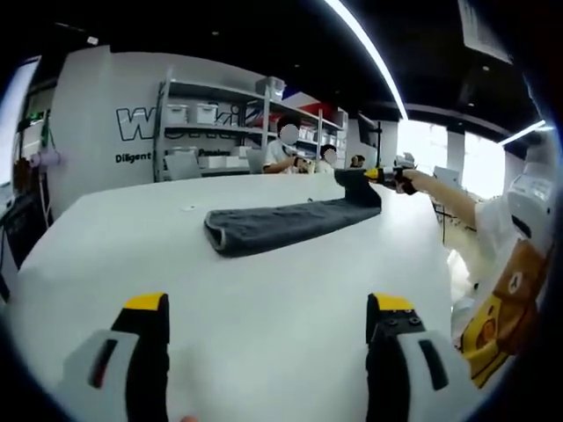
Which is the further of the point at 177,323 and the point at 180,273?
the point at 180,273

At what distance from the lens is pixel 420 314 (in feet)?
0.474

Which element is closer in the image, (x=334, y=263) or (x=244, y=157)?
(x=334, y=263)

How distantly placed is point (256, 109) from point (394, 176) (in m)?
3.244

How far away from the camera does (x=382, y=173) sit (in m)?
0.498

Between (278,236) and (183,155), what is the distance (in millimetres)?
1538

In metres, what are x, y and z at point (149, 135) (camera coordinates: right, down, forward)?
(-1.753, -1.044, 1.923)

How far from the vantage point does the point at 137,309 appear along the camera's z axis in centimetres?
7.0

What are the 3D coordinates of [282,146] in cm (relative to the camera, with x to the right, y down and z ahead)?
(5.5, -68.4, 184.1)

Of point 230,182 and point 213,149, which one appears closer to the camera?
point 230,182

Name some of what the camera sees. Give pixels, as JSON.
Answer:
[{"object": "lettered wall", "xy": [106, 123]}]

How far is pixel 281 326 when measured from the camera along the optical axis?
151 millimetres

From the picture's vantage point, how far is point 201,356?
107 millimetres

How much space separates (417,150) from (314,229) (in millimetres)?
6401

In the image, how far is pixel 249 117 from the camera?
9.932 ft

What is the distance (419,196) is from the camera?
41.80 inches

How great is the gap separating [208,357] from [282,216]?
0.320 m

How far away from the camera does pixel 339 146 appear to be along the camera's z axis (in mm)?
4801
